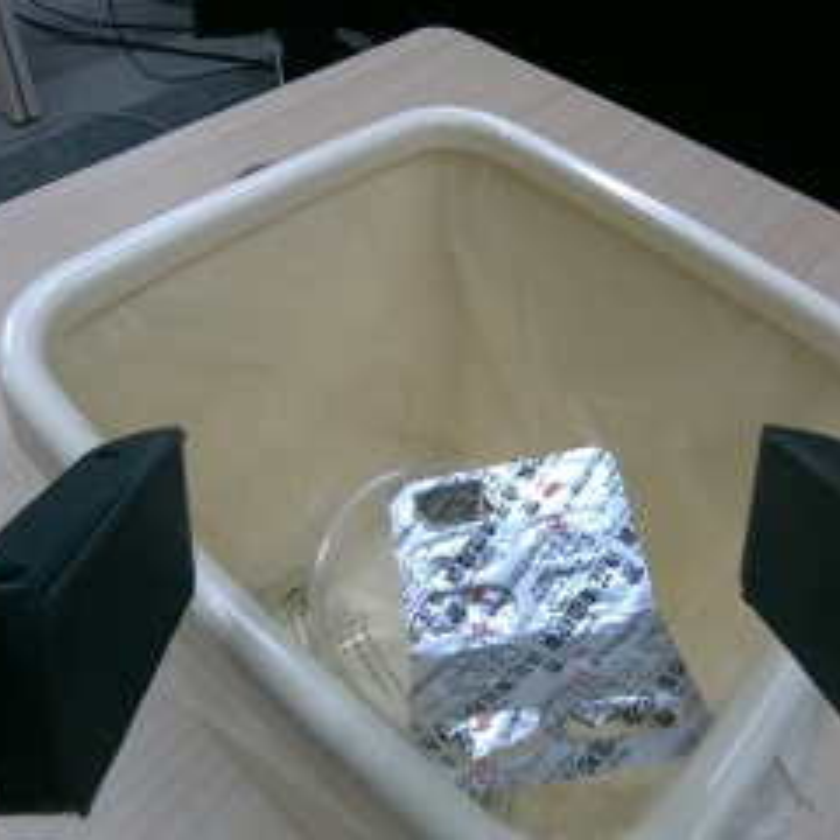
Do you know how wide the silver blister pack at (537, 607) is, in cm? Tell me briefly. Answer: Maybe 5.6 centimetres.
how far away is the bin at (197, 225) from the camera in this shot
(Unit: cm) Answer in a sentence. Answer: I'd estimate 17.3 centimetres.
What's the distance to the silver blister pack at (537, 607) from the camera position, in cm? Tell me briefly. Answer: Somewhere near 17.4 centimetres.
